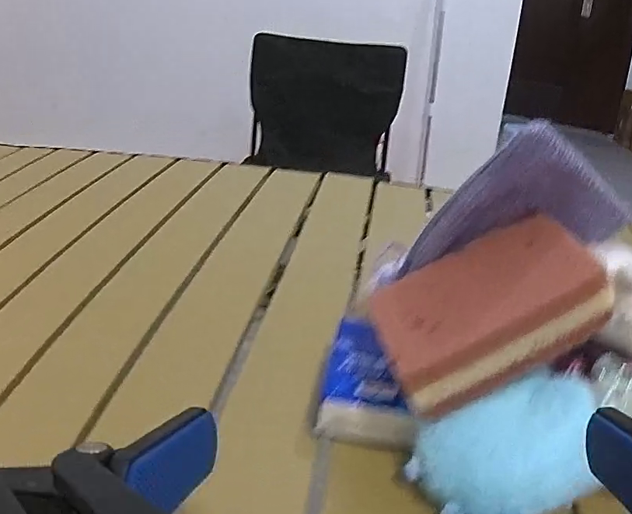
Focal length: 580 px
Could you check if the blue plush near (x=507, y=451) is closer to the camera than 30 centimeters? Yes.
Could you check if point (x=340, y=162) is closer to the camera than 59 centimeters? No.
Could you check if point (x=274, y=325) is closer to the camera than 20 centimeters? No.
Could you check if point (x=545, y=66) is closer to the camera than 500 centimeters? Yes.
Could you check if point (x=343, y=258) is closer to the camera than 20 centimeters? No.
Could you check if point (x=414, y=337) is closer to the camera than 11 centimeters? No.
